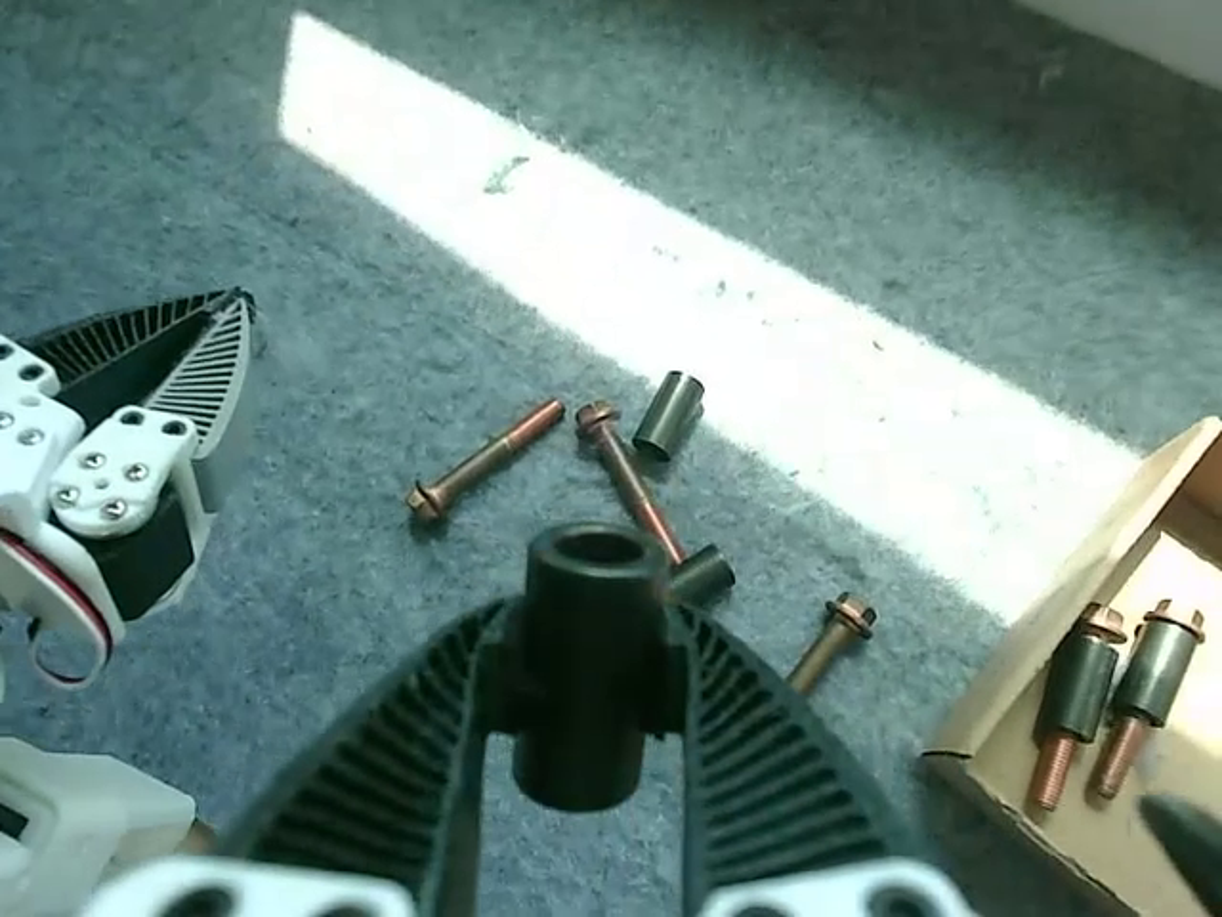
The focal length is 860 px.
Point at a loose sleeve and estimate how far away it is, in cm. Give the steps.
Position in the image: (667, 413)
Opposite edges: (651, 458), (691, 377)
Size in the image = √((691 − 651)² + (458 − 377)²) = 90 px
True size ≈ 3.7 cm
Distance from the camera = focal length × true size ÷ size in the image = 860 × 3.7 ÷ 90 = 35.4 cm
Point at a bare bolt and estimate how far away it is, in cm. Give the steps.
Position in the image: (482, 461)
Opposite edges: (413, 513), (552, 400)
Size in the image = √((552 − 413)² + (513 − 400)²) = 179 px
True size ≈ 7.3 cm
Distance from the camera = focal length × true size ÷ size in the image = 860 × 7.3 ÷ 179 = 35.1 cm
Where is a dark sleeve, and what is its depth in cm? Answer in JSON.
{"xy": [581, 669], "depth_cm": 11.2}
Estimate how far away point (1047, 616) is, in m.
0.29
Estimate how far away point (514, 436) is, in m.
0.35
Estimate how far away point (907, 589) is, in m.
0.33
